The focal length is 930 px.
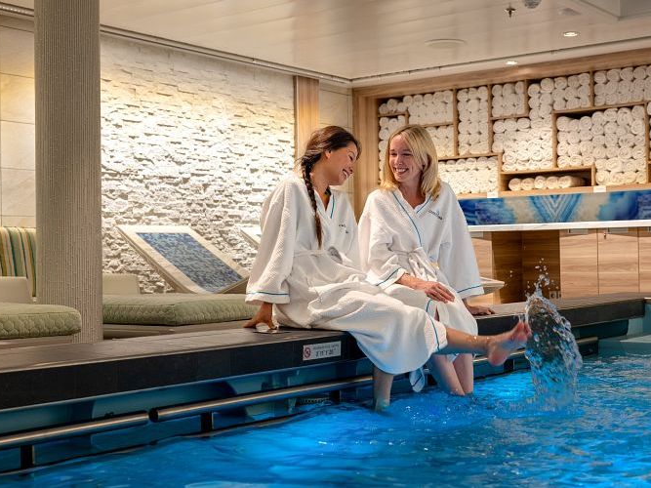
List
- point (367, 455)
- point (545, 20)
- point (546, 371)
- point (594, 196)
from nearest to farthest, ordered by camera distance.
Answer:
1. point (367, 455)
2. point (546, 371)
3. point (545, 20)
4. point (594, 196)

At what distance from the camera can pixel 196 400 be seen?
11.0ft

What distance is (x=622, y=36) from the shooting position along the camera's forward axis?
9115mm

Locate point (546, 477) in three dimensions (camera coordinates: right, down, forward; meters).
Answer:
(0.63, 0.66, 2.62)

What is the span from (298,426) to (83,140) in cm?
235

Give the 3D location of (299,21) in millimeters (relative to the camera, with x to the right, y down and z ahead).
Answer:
(-239, -2013, 8406)

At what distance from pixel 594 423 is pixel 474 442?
1.88ft

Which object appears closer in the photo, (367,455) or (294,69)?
(367,455)

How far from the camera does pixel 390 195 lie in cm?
438

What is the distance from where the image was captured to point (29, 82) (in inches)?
329

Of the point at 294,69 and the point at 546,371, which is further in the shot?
the point at 294,69

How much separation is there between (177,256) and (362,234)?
3640 mm

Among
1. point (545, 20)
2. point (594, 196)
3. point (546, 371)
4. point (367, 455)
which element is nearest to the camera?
point (367, 455)

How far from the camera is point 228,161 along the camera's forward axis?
34.1 feet

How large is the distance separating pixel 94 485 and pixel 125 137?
6.95 meters

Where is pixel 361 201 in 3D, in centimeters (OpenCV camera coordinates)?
(47, -55, 1197)

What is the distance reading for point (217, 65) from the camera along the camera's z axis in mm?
10241

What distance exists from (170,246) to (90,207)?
287 centimetres

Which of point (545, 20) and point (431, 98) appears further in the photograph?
point (431, 98)

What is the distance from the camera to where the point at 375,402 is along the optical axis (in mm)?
3838

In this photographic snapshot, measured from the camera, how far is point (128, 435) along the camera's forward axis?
3.15m

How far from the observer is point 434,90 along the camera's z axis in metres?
11.5

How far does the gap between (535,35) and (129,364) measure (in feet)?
23.0
